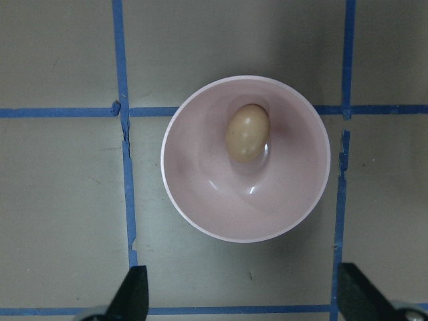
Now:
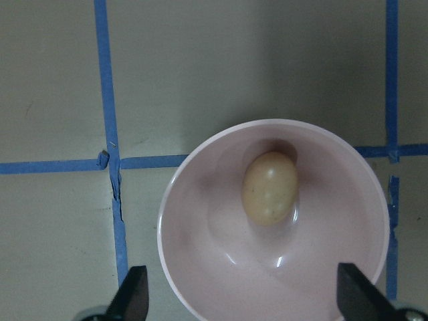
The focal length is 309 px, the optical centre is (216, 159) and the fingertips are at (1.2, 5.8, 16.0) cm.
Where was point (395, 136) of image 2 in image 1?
[348, 98]
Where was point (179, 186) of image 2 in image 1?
[178, 127]
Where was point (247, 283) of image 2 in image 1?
[226, 204]
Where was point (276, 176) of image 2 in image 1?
[251, 123]
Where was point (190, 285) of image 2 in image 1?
[184, 201]
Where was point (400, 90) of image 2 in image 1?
[354, 61]
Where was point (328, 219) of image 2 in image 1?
[290, 160]
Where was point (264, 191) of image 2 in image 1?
[241, 133]
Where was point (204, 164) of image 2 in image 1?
[196, 112]
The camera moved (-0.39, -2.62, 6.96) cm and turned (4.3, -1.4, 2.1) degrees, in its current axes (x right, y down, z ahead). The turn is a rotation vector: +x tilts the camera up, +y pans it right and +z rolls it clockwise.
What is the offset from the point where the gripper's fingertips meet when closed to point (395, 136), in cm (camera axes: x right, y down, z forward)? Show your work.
In image 1: (348, 98)
Lens distortion: small
Without the rotation = (348, 98) rotated by (-4.3, 1.4, -2.1) degrees = (353, 116)
Shift in x = 353 - 395 = -42 px
Pixels from centre = 353 - 216 = 137 px
Depth = (focal length × move right - pixels from centre × move ahead) / shift = (309 × (-0.39) - 137 × 6.96) / (-42) = (-120.51 - 953.52) / (-42) = -1074.03 / (-42) = 25.6 cm
Right of the camera = (x - centre x) × depth / focal length = (395 - 216) × 25.6 / 309 = 14.8 cm
Down from the camera = (y - centre y) × depth / focal length = (136 - 159) × 25.6 / 309 = -1.9 cm
From the fingertips = (right, down, depth) - fingertips = (14.8, -1.9, 25.6) - (1.2, 5.8, 16.0) = (13.6, -7.7, 9.6) cm
Would the fingertips close on that exact spot? no
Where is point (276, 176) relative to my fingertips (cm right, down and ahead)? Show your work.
In image 1: (251, 123)
Lens distortion: small
Without the rotation = (251, 123) rotated by (-4.3, 1.4, -2.1) degrees = (258, 145)
Shift in y = 145 - 176 = -31 px
Pixels from centre = 145 - 159 = -14 px
Depth = (focal length × move down - pixels from centre × move ahead) / shift = (309 × (-2.62) - (-14) × 6.96) / (-31) = (-809.58 - (-97.44)) / (-31) = -712.14 / (-31) = 23.0 cm
Right of the camera = (x - centre x) × depth / focal length = (276 - 216) × 23.0 / 309 = 4.5 cm
Down from the camera = (y - centre y) × depth / focal length = (176 - 159) × 23.0 / 309 = 1.3 cm
From the fingertips = (right, down, depth) - fingertips = (4.5, 1.3, 23.0) - (1.2, 5.8, 16.0) = (3.3, -4.5, 7.0) cm
Would the fingertips close on that exact spot? no
